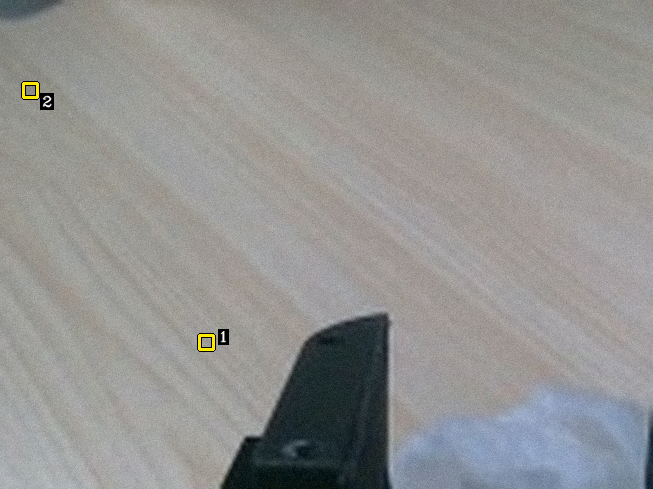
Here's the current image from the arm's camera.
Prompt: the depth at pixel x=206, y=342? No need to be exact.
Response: ~20 centimeters.

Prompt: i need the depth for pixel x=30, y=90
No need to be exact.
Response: ~27 centimeters.

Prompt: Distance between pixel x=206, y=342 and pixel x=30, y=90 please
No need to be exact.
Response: ~12 centimeters.

